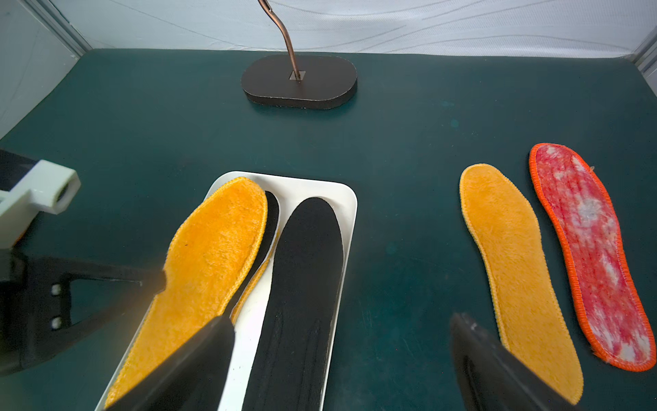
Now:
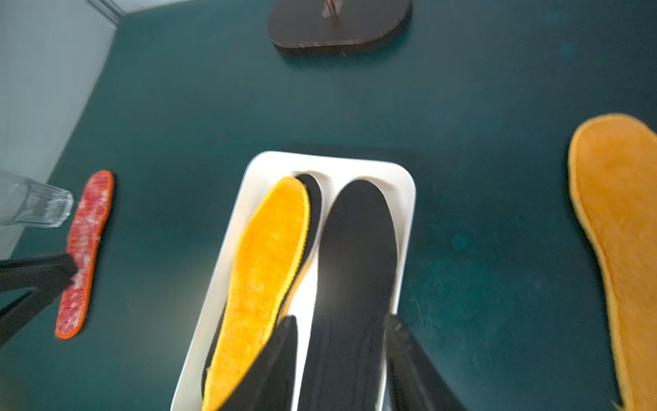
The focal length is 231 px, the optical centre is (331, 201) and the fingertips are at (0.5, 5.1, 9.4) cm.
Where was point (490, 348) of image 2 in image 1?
[416, 332]
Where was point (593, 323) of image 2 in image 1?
[483, 299]
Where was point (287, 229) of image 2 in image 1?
[241, 230]
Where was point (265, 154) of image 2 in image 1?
[229, 173]
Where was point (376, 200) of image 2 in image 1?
[328, 214]
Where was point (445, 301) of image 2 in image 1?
[381, 296]
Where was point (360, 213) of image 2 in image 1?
[313, 224]
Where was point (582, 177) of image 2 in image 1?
[468, 201]
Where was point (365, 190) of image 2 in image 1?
[319, 206]
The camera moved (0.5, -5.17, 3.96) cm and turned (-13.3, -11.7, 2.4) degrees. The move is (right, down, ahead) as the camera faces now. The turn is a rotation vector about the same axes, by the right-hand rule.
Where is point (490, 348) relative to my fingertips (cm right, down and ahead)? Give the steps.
Match in image 1: (416, 332)
Lens distortion: small
With the camera's turn undone = (416, 332) rotated by (13.3, 11.7, -2.4) degrees = (467, 273)
Shift in y = 273 - 348 = -75 px
Pixels from centre = 273 - 201 = 72 px
Depth = (focal length * move down - pixels from centre * move ahead) / shift = (231 * (-5.17) - 72 * 3.96) / (-75) = (-1194.27 - 285.12) / (-75) = -1479.39 / (-75) = 19.7 cm
Right of the camera ~ 13.6 cm
Down from the camera ~ 11.8 cm
Offset = (right, down, depth) - fingertips = (13.6, 11.8, 19.7) - (0.5, 5.1, 9.4) = (13.1, 6.7, 10.3) cm
Would the fingertips close on that exact spot? no
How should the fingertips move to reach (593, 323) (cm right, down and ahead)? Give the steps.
Match in image 1: (483, 299)
Lens distortion: small
With the camera's turn undone = (483, 299) rotated by (13.3, 11.7, -2.4) degrees = (551, 244)
Shift in y = 244 - 323 = -79 px
Pixels from centre = 244 - 201 = 43 px
Depth = (focal length * move down - pixels from centre * move ahead) / shift = (231 * (-5.17) - 43 * 3.96) / (-79) = (-1194.27 - 170.28) / (-79) = -1364.55 / (-79) = 17.3 cm
Right of the camera ~ 19.7 cm
Down from the camera ~ 8.5 cm
Offset = (right, down, depth) - fingertips = (19.7, 8.5, 17.3) - (0.5, 5.1, 9.4) = (19.2, 3.4, 7.9) cm
Would the fingertips close on that exact spot? no
